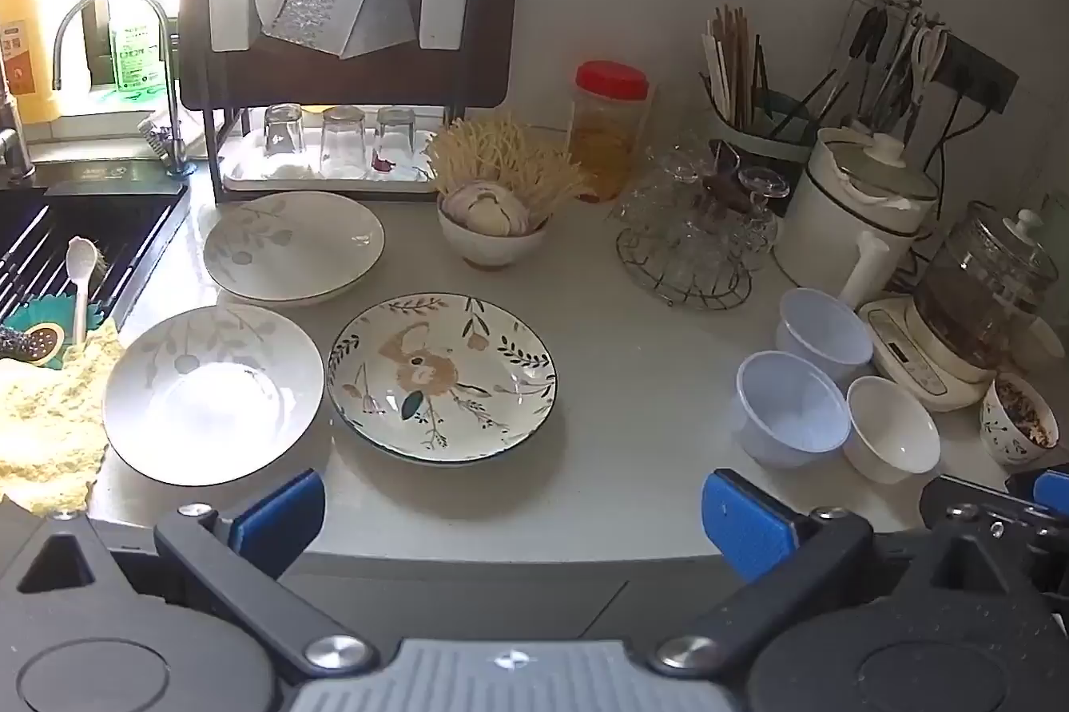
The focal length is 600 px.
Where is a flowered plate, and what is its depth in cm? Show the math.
Pixel: (438, 377)
Opposite edges: (327, 378), (556, 378)
Size in the image = 556 − 327 = 229 px
Physical size ≈ 18.6 cm
Depth = focal length × physical size / size in the image = 600 × 18.6 / 229 = 48.7 cm
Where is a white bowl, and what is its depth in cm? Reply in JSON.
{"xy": [886, 427], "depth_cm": 53.3}
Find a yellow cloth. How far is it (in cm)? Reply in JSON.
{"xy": [12, 431], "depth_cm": 37.0}
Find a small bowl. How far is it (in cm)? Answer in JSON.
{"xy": [1006, 441], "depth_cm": 50.3}
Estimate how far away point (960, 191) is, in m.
0.890
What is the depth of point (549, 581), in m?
0.426
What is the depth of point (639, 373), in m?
0.553
